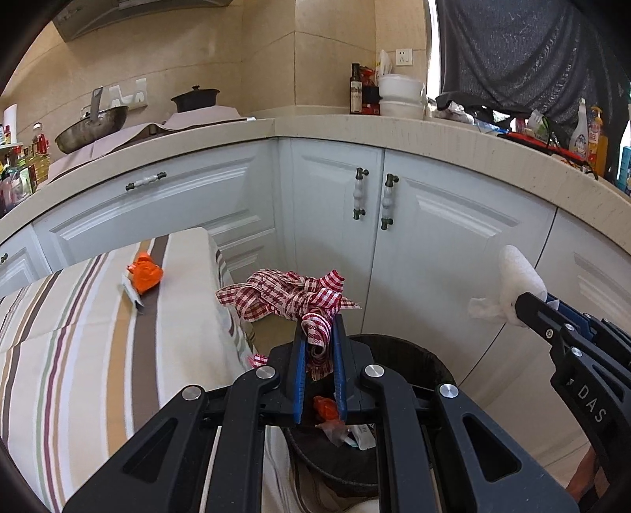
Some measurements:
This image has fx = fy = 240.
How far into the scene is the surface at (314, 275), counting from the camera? Somewhere near 82.5 cm.
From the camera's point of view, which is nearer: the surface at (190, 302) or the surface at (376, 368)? Pretty sure it's the surface at (376, 368).
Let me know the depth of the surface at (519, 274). Somewhere near 11.7 cm.
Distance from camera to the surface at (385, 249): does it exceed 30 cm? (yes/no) Yes
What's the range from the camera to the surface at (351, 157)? It's about 49.7 cm away.
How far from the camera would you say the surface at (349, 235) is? It's about 60.9 cm away.
